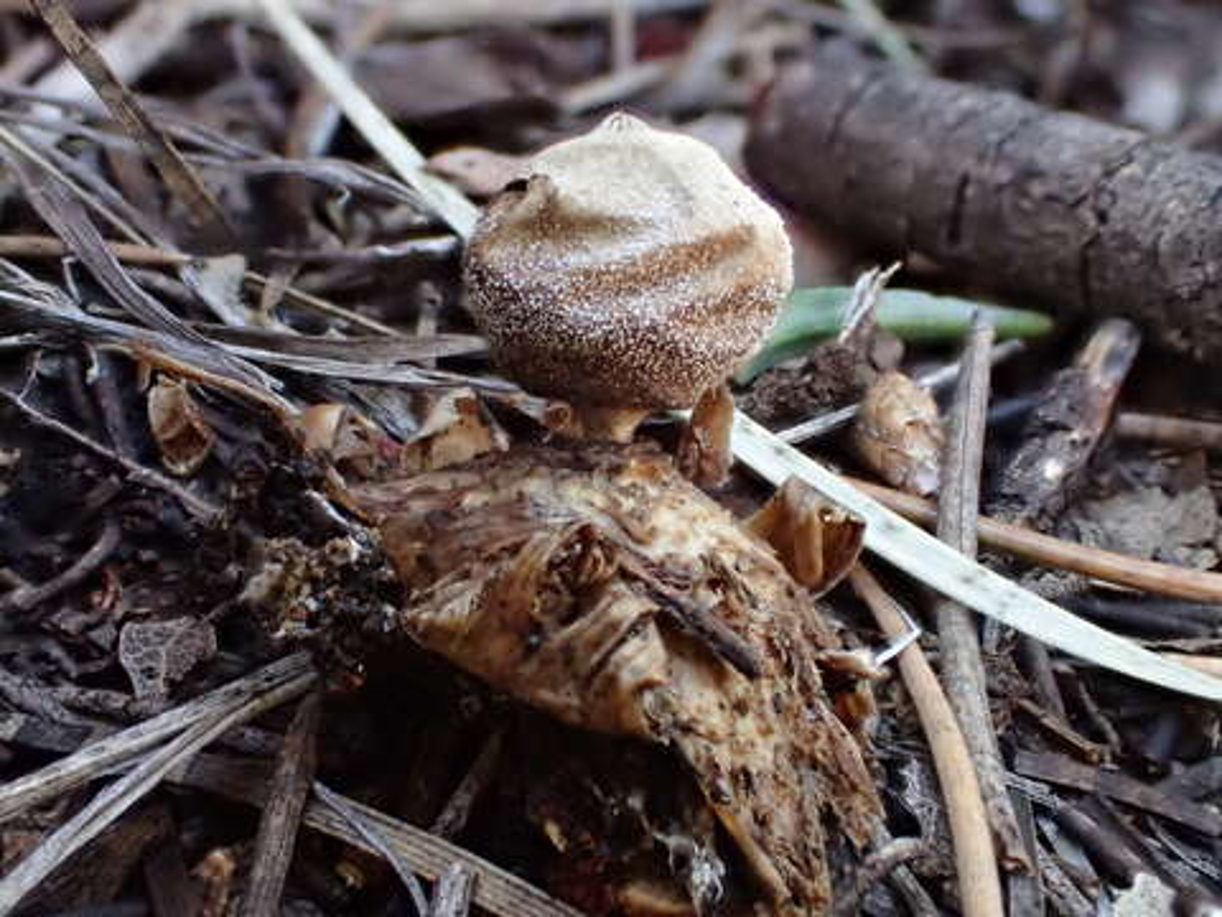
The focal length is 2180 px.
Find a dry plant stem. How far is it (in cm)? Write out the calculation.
Location: (950, 610)
Opposite edges: (976, 319), (1006, 864)
Span in pixels = sqrt((1006 - 976)**2 + (864 - 319)**2) = 546 px
Actual span ~ 2.1 cm
Distance = focal length * actual span / span in pixels = 2180 * 2.1 / 546 = 8.4 cm
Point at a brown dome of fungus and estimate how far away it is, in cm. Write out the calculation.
Location: (627, 271)
Opposite edges: (472, 294), (787, 245)
Span in pixels = sqrt((787 - 472)**2 + (294 - 245)**2) = 319 px
Actual span ~ 1.1 cm
Distance = focal length * actual span / span in pixels = 2180 * 1.1 / 319 = 7.5 cm
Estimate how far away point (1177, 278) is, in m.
0.100
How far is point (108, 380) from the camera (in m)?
0.087
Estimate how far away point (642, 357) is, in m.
0.077
